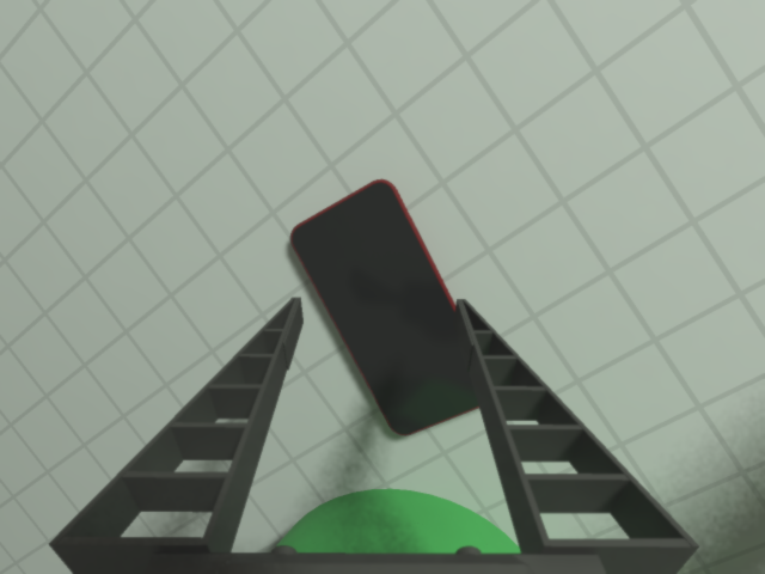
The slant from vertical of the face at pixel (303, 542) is 10°.
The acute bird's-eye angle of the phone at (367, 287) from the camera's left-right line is 62°.
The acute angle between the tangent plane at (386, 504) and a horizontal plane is 78°.
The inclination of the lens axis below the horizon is 77°.
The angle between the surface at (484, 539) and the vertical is 11°.
